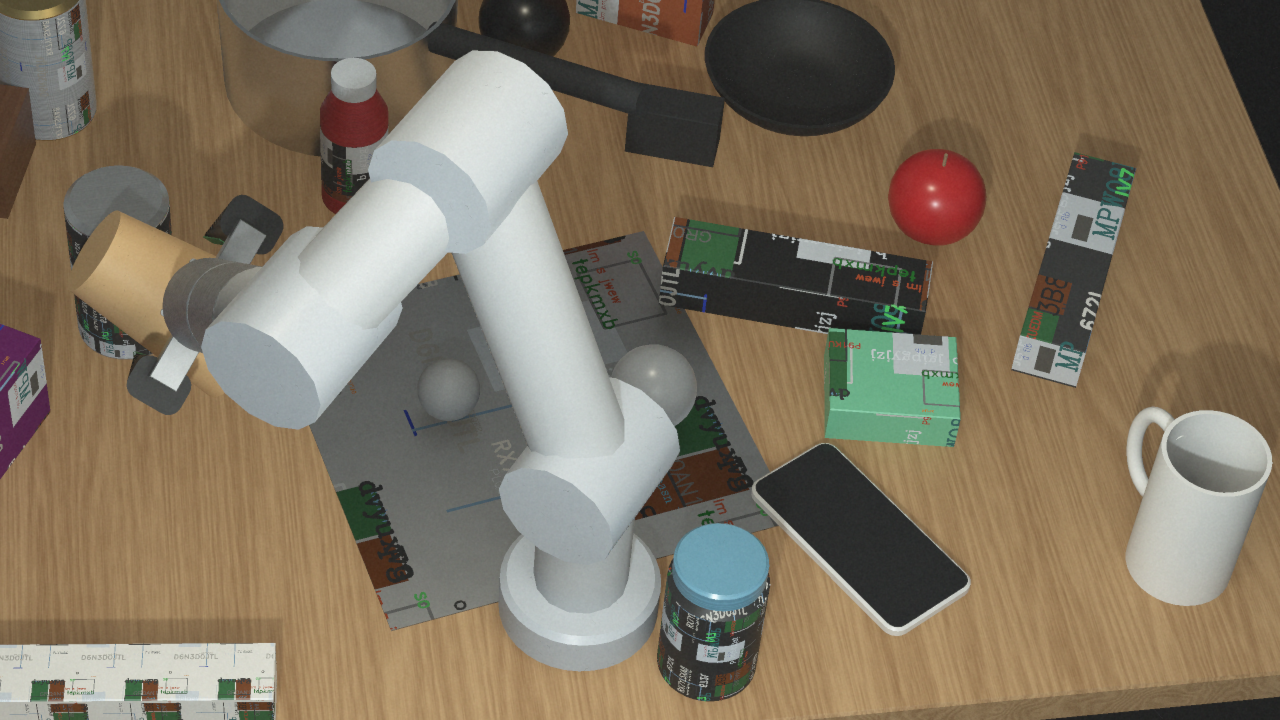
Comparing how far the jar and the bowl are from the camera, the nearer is the jar.
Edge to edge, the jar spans 0.06 m.
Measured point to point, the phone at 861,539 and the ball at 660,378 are 0.16 m apart.
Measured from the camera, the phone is 1.79 m away.
